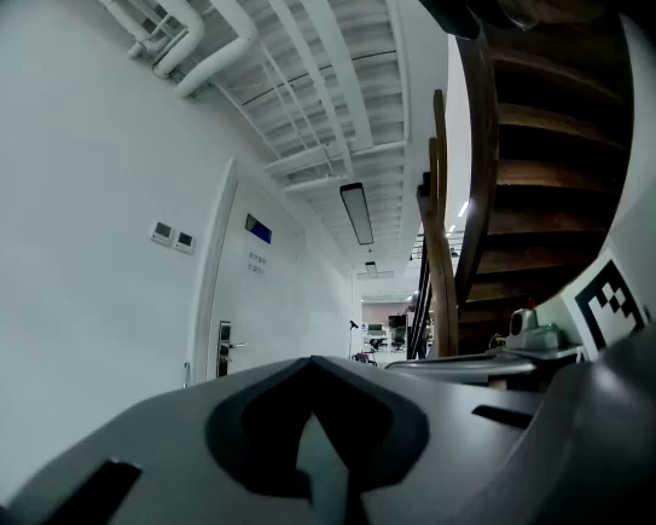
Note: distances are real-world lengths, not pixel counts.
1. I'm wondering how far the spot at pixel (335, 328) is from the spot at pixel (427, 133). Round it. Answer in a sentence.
It comes to 2.8 metres.
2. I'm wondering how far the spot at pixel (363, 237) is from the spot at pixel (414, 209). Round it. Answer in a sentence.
It comes to 0.7 metres.
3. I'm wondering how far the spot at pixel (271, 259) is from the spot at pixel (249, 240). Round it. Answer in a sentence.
It comes to 0.3 metres.
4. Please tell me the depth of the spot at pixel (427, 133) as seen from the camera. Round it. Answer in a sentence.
That's 1.1 metres.
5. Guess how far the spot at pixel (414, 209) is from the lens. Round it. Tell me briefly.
Maybe 2.1 metres.
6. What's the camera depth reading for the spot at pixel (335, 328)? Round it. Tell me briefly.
2.9 metres.
